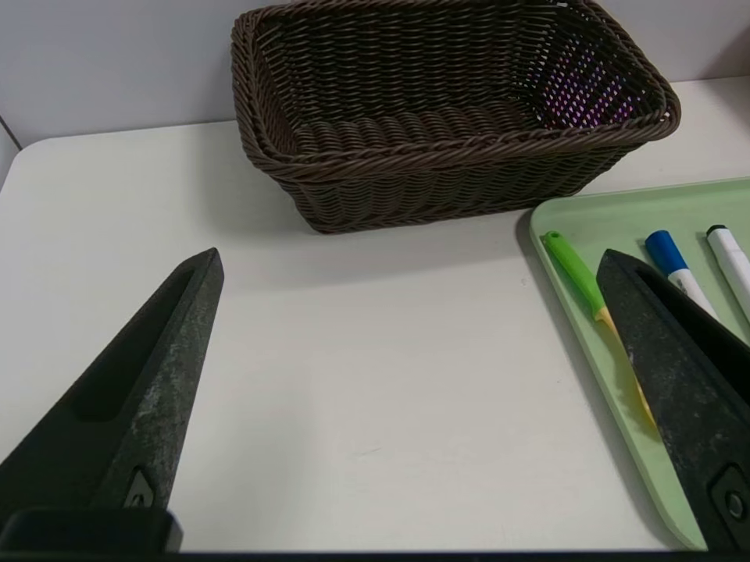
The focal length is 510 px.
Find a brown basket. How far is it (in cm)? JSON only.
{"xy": [433, 110], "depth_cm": 48.0}
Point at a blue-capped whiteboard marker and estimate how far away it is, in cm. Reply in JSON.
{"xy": [659, 243], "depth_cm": 37.2}
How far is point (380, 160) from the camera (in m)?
0.302
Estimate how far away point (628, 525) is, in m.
0.274
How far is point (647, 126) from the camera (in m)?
0.322
